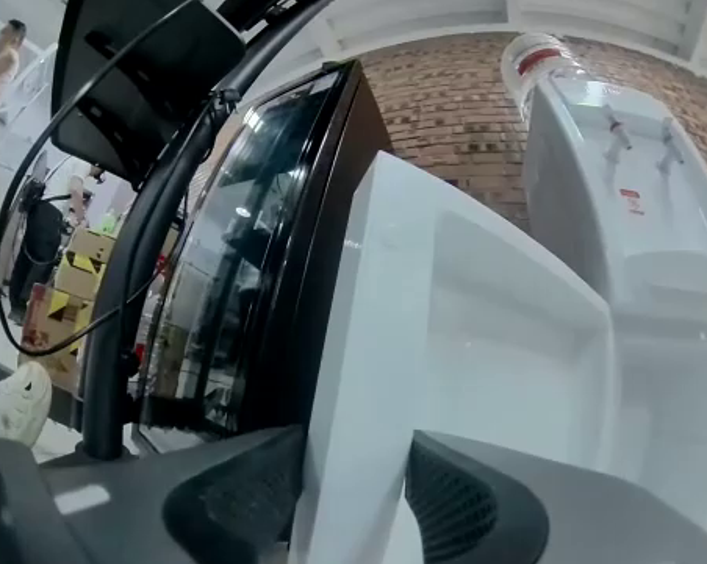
Query: Which is closer to where the photo was taken from, the spot at <243, 152> or the spot at <291, 244>?
Result: Between the spot at <291, 244> and the spot at <243, 152>, the nearer to the camera turns out to be the spot at <291, 244>.
Query: Which is closer to where the photo was taken from, the spot at <551, 185> or the spot at <404, 113>?
Result: Between the spot at <404, 113> and the spot at <551, 185>, the nearer to the camera turns out to be the spot at <551, 185>.
Query: Which is closer to where the photo was taken from, the spot at <255, 116> or the spot at <240, 225>?
Result: Between the spot at <240, 225> and the spot at <255, 116>, the nearer to the camera turns out to be the spot at <240, 225>.
Query: What's the distance to the spot at <257, 280> from the camera position? Roughly is fine.
Result: In this image, the depth of the spot at <257, 280> is roughly 324 millimetres.
Query: How far would I have to move to get from the spot at <243, 152> to the spot at <255, 116> in a straight line? Roughly is fine.
Result: The distance of the spot at <243, 152> from the spot at <255, 116> is about 183 millimetres.
Query: Find the distance between the spot at <291, 244> and the spot at <551, 185>. Roughly is fine.
Result: Straight-line distance, the spot at <291, 244> to the spot at <551, 185>: 445 millimetres.
